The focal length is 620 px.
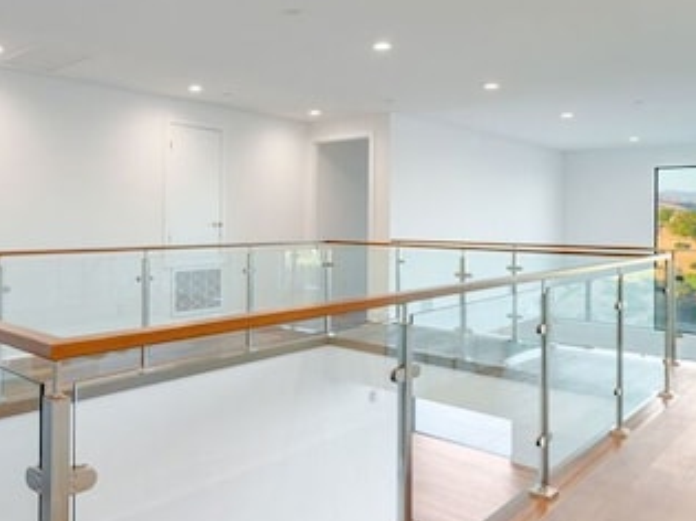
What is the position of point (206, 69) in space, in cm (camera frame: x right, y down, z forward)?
(-127, -170, 526)

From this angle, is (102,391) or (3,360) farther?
(102,391)

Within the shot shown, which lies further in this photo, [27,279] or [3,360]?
[27,279]

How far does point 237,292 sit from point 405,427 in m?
3.55

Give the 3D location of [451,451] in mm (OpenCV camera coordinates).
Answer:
(599, 1187, 4134)

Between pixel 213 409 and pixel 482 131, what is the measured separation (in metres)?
8.23

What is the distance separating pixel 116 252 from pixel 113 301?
0.39 m

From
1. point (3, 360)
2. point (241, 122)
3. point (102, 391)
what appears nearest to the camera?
point (3, 360)

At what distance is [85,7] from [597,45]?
3760 millimetres

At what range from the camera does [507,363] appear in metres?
3.81

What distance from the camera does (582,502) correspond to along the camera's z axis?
315 centimetres

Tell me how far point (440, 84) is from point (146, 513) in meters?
5.43

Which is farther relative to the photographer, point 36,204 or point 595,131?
point 595,131

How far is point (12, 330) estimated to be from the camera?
1.27 metres

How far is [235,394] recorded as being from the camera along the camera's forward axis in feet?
7.24

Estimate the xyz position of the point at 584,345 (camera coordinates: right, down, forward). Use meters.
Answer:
(1.36, 0.50, 4.09)

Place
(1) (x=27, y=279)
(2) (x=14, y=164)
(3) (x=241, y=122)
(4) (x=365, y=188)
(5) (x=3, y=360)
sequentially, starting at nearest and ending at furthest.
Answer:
(5) (x=3, y=360), (1) (x=27, y=279), (2) (x=14, y=164), (3) (x=241, y=122), (4) (x=365, y=188)

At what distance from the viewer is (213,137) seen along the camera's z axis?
22.7ft

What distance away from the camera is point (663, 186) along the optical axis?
38.4 ft

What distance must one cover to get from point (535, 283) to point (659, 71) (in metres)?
3.70

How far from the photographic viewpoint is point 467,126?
29.9 feet

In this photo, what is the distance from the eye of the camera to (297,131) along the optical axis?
8.14 meters

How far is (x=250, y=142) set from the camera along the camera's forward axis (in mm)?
7435
